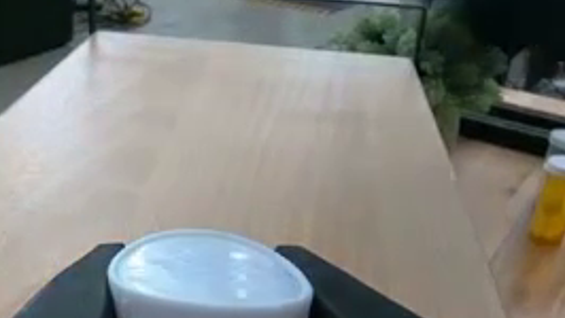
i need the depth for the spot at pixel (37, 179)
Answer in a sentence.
Along the camera's viewing axis, the spot at pixel (37, 179) is 25 cm out.
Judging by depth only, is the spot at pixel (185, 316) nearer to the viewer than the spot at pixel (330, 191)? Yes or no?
Yes.
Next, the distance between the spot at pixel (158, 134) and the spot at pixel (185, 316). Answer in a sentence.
The spot at pixel (185, 316) lies at a distance from the spot at pixel (158, 134) of about 22 cm.
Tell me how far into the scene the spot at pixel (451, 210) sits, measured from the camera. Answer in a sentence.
The spot at pixel (451, 210) sits 26 cm from the camera.
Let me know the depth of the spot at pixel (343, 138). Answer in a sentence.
The spot at pixel (343, 138) lies at roughly 31 cm from the camera.
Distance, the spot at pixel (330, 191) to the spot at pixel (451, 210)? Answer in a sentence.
The distance separating the spot at pixel (330, 191) and the spot at pixel (451, 210) is roughly 4 cm.
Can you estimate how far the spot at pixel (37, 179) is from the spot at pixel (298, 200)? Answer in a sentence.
The real-world distance between the spot at pixel (298, 200) and the spot at pixel (37, 179) is approximately 10 cm.
